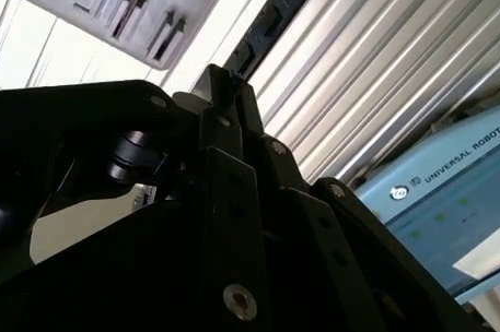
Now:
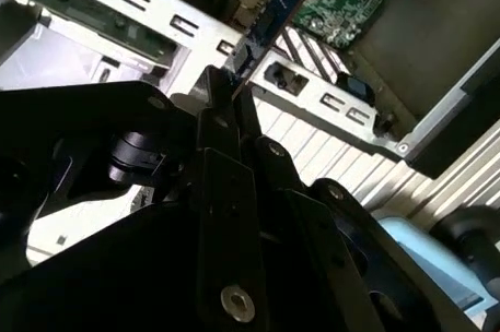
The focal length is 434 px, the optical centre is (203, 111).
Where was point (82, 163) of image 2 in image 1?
on the gripper
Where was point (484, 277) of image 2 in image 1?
out of view
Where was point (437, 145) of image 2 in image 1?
out of view
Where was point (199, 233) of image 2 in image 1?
on the gripper
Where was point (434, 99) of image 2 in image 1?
out of view
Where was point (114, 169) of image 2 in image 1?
on the gripper
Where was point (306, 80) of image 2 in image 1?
out of view
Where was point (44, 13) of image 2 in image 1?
out of view
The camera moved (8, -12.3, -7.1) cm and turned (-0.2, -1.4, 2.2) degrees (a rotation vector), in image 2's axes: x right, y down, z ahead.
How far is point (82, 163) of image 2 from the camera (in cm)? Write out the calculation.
In image 1: it moves with the camera, so can't triangulate
Depth ~ 9.6 cm
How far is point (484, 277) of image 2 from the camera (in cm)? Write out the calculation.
In image 1: out of view, so can't triangulate
Depth ~ 43.6 cm
